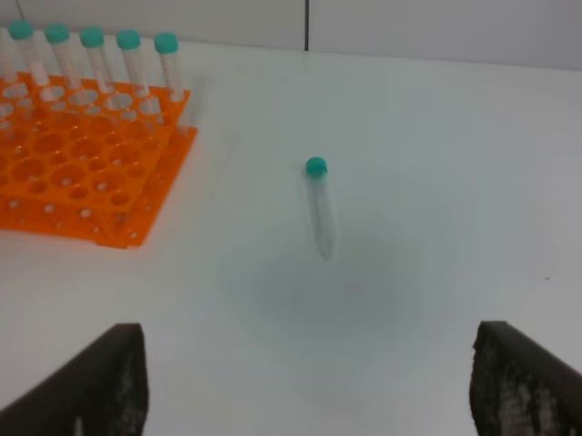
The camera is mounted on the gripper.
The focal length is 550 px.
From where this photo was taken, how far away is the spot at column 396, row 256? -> 46.4 centimeters
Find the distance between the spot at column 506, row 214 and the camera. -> 49.8 centimeters
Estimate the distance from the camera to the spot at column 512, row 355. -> 10.8 centimeters
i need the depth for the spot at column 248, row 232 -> 48.6 centimeters
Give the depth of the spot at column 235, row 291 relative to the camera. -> 44.0 centimeters
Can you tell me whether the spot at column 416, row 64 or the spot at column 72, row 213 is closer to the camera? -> The spot at column 72, row 213
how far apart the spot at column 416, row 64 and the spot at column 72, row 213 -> 43.4 centimeters
